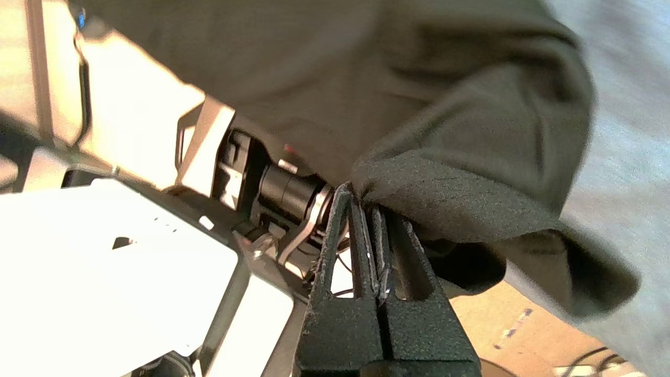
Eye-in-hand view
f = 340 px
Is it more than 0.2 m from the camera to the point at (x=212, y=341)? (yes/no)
Yes
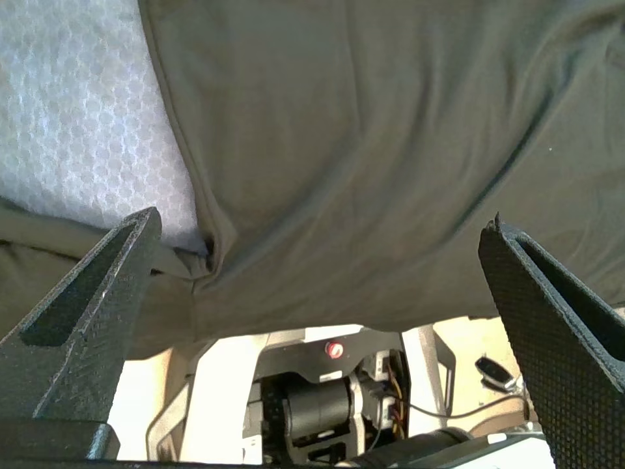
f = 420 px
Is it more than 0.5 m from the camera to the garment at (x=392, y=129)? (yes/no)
No
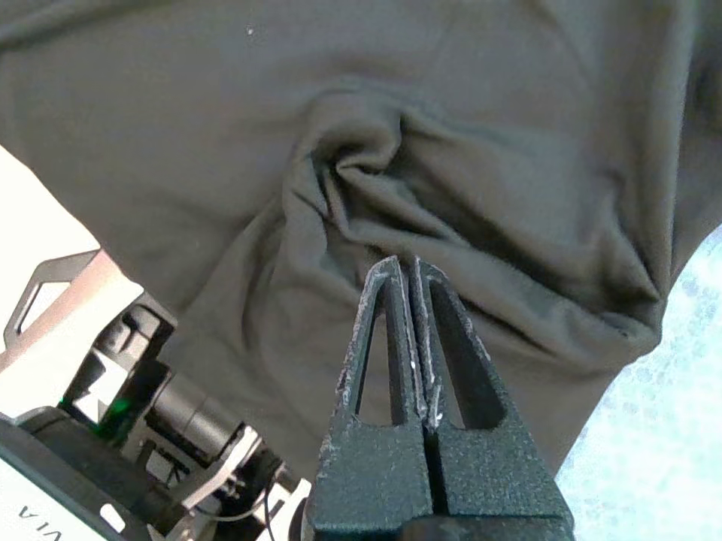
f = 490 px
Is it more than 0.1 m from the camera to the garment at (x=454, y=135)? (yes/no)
Yes
